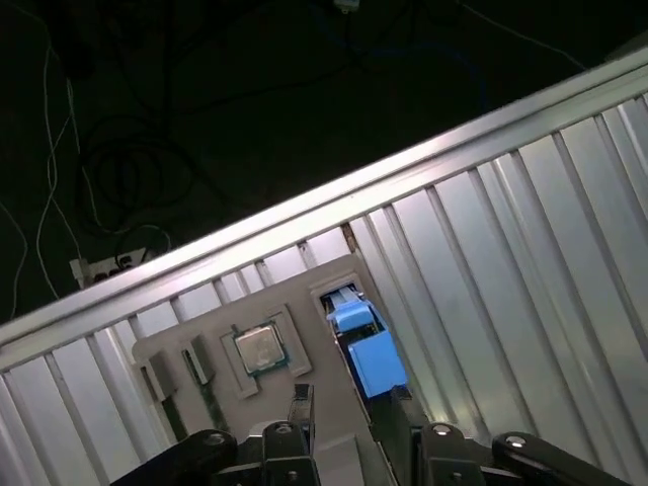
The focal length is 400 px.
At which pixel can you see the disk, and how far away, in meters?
(367, 354), 0.185 meters

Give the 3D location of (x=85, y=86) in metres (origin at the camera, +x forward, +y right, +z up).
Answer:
(1.164, -0.701, 0.476)

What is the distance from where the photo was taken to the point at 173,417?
0.327 meters

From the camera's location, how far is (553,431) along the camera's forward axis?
0.347m

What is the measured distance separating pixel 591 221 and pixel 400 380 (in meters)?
0.270

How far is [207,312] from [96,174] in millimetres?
1047

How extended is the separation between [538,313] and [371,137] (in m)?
0.913

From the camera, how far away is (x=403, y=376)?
18.5 cm

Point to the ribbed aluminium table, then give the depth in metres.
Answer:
(506, 233), 0.345 metres

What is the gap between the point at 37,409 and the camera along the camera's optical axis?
34.1 centimetres

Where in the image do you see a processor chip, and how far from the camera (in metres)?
[260,347], 0.323 metres

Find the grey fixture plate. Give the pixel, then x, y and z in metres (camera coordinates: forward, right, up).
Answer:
[305, 278], at (0.337, -0.016, -0.026)

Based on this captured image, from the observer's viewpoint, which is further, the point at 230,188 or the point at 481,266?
the point at 230,188

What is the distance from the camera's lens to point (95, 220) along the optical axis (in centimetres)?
117.2

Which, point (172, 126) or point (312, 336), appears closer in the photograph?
point (312, 336)

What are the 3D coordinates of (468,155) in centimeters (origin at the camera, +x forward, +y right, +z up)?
(34.4, 12.4, 8.0)

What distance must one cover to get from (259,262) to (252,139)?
89.9 centimetres

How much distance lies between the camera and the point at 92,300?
340 millimetres

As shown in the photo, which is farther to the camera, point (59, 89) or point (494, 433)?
point (59, 89)

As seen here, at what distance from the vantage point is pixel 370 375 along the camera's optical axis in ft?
0.605

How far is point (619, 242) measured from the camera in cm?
34.6
